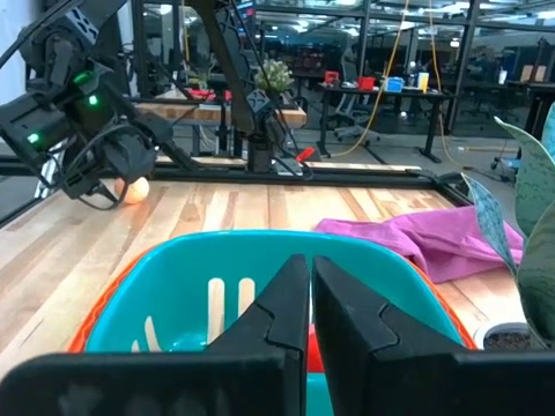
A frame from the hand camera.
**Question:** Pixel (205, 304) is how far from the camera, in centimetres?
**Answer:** roughly 32.9 cm

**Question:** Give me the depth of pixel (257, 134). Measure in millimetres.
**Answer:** roughly 726 mm

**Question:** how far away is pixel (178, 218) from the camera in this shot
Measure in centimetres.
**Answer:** roughly 58.5 cm

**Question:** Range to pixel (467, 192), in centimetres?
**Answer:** roughly 75.0 cm

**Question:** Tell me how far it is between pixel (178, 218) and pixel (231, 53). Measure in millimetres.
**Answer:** roughly 286 mm

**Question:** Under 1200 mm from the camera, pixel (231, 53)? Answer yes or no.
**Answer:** yes

